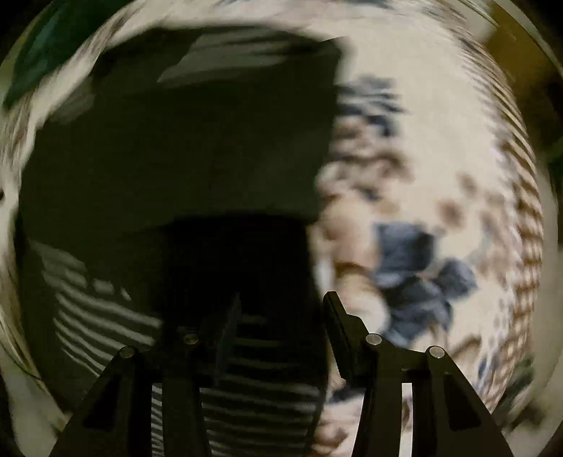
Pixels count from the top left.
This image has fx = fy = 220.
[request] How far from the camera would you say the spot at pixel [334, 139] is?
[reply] 12.2 cm
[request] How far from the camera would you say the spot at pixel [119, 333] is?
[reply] 10.5 cm
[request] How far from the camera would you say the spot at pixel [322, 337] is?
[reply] 10.6 cm
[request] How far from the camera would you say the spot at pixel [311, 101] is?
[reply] 12.6 cm
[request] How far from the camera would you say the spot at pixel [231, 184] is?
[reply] 12.0 cm
